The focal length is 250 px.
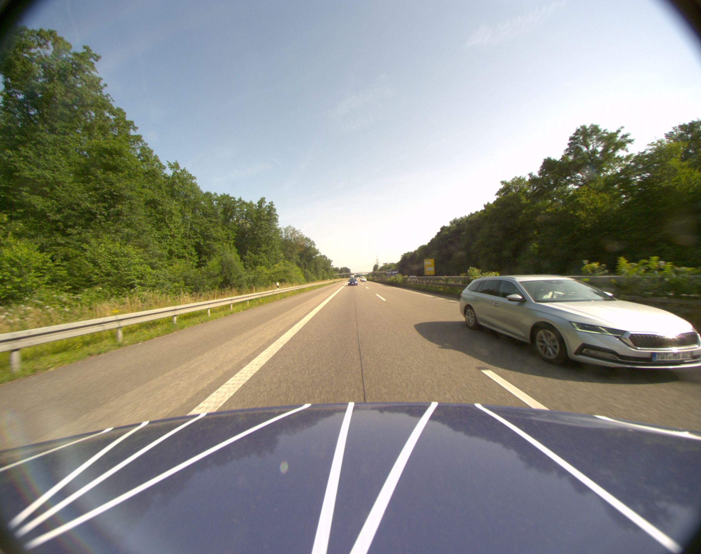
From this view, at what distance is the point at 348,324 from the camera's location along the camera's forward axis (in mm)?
8896

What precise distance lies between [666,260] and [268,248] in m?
73.9

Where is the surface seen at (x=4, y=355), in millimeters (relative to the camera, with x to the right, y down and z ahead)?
(-6057, 1319, 4296)

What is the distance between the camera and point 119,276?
16.9 meters

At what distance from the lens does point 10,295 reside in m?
12.2

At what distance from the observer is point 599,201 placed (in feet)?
119

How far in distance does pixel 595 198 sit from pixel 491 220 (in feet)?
80.2

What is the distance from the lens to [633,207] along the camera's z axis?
98.8 feet

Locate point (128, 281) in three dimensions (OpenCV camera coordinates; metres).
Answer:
(-15.86, 0.14, 17.49)

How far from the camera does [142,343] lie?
664 cm

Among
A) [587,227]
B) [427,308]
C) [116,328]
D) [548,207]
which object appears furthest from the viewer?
[548,207]

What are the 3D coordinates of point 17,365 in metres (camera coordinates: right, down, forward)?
(-6.35, 1.62, 4.68)

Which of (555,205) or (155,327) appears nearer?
(155,327)

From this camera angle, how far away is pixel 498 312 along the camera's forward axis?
6114mm

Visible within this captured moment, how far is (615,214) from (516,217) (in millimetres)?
19350

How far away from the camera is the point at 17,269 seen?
11975 mm

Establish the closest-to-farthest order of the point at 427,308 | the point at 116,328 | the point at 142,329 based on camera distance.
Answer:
the point at 116,328 < the point at 142,329 < the point at 427,308

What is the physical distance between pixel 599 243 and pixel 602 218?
728 centimetres

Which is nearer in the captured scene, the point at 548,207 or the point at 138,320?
the point at 138,320

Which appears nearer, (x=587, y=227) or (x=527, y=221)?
(x=587, y=227)

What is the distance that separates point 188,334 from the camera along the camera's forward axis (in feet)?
26.2

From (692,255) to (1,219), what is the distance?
197ft

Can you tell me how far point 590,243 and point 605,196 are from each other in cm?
877
